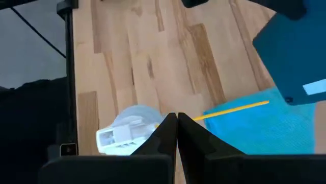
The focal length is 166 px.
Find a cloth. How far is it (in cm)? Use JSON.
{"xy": [269, 130], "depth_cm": 29.1}
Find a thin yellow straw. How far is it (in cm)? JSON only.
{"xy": [232, 111], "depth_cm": 30.6}
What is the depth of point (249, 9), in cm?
35.5
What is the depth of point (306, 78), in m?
0.173
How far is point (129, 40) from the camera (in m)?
0.373
